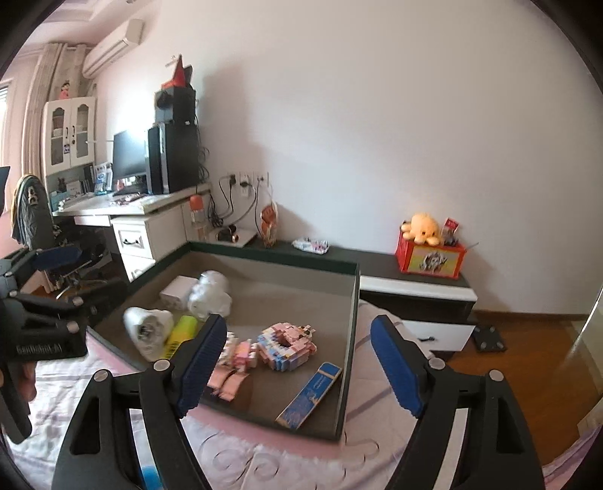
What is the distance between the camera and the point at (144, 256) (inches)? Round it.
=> 37 inches
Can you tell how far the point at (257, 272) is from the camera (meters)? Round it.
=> 0.35 meters
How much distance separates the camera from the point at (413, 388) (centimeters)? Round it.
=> 6 centimeters
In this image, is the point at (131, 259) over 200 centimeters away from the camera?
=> nope
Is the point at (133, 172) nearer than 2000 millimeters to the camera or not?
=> yep
